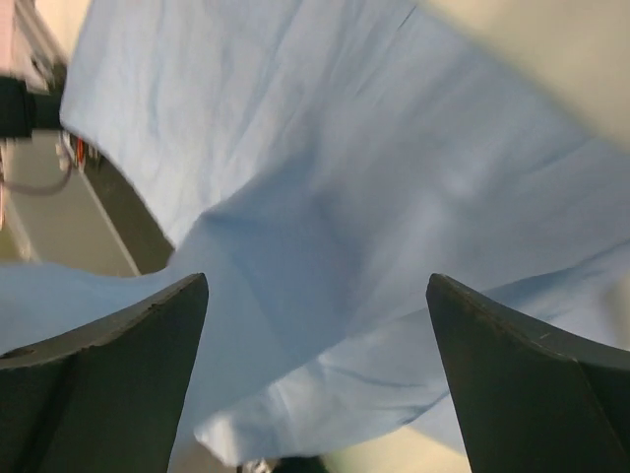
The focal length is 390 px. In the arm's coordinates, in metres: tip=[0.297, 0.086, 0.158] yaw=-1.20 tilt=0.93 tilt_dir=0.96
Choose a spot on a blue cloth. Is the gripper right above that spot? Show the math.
Blue cloth: at (327, 153)
Where the gripper would land: (438, 239)
Error right in the image ≈ -0.096 m
Error up in the image ≈ 0.060 m
Image right, in the arm's axes = (cos(yaw), sin(yaw)) = (cos(-1.20), sin(-1.20)) = (0.362, -0.932)
Image up, in the arm's axes = (-sin(yaw), cos(yaw)) = (0.932, 0.362)
Move = error right * image right + error up * image up = -0.096 * (0.362, -0.932) + 0.060 * (0.932, 0.362) = (0.021, 0.111) m
New position = tip + move = (0.297, 0.086) + (0.021, 0.111) = (0.318, 0.197) m
Length of the move = sqrt(0.021^2 + 0.111^2) = 0.113 m
Lined up (within 0.02 m)? 0.113 >= 0.02, so no
